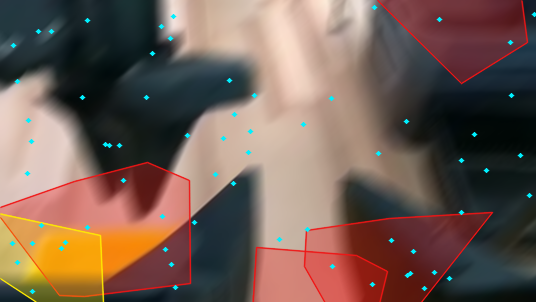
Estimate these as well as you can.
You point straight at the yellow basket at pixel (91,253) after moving 127 mm to the left and 135 mm down.
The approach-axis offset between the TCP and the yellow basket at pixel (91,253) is 145 mm.
